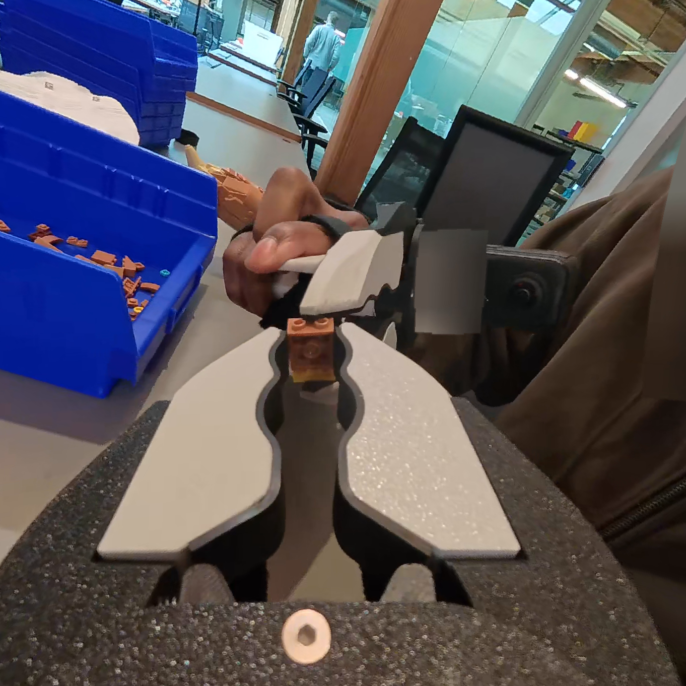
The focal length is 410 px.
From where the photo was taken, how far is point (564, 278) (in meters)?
0.223

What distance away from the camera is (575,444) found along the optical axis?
332mm

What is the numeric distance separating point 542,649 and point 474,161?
3.310ft

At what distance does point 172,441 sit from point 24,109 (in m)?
0.402

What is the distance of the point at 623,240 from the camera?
1.103ft

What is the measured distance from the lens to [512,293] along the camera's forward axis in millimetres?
240

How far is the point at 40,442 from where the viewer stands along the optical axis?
21.1 cm

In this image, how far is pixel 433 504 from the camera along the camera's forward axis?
0.071m

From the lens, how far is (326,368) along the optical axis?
14.5cm

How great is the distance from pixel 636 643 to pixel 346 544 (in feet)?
0.140

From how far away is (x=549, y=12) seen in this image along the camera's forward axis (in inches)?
136.39

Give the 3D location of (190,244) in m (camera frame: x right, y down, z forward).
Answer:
(-0.150, -0.094, 0.387)

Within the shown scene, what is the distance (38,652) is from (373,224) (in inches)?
6.80

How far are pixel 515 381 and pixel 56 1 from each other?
3.264 ft

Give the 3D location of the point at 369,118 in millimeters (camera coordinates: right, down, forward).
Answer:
(93, -885, 1672)

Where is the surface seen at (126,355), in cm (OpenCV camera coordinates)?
(-12.6, 0.8, 22.4)

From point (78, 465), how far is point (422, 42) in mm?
1832

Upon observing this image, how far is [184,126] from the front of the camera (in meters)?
1.180
